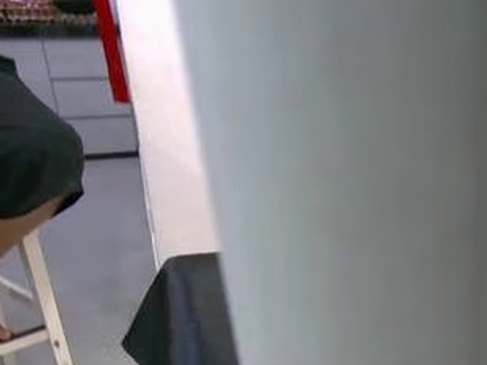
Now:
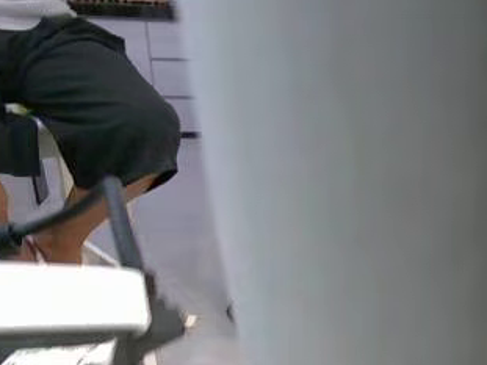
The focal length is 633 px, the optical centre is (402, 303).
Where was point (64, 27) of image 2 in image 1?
out of view
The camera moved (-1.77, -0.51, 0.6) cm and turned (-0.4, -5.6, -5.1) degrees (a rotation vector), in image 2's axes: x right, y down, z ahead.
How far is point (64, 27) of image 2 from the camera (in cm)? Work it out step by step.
In image 1: out of view, so can't triangulate
Estimated depth ≈ 97.0 cm
